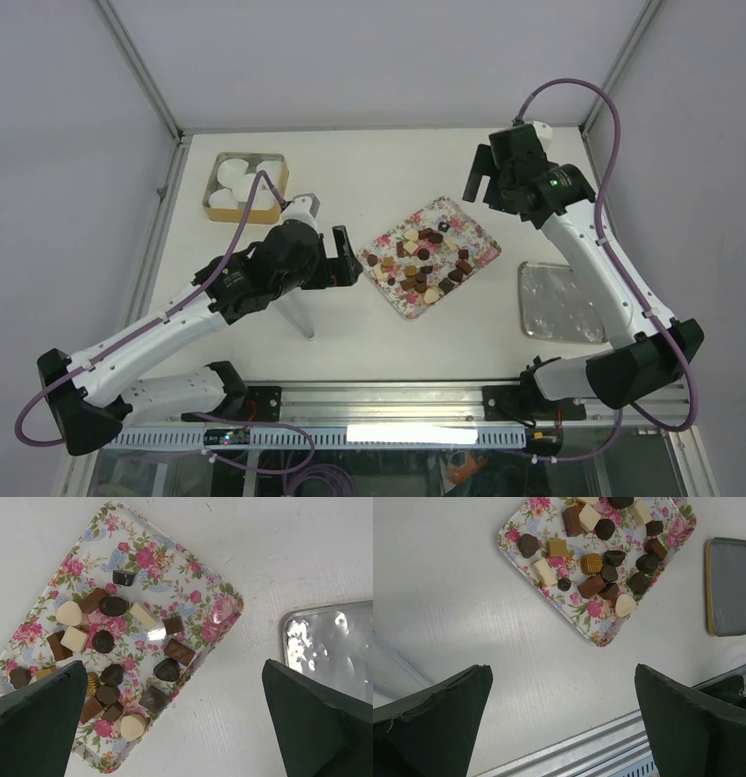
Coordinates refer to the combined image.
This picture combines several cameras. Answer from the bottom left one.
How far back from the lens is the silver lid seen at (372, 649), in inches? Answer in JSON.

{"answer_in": 14.4}

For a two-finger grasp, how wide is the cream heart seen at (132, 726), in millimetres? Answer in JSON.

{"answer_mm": 37}

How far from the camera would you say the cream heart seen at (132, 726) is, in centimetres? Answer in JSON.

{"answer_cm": 38.3}

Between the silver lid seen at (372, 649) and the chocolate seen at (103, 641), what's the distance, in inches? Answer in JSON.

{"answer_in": 12.9}

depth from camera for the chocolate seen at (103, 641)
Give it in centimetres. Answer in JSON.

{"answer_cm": 37.9}

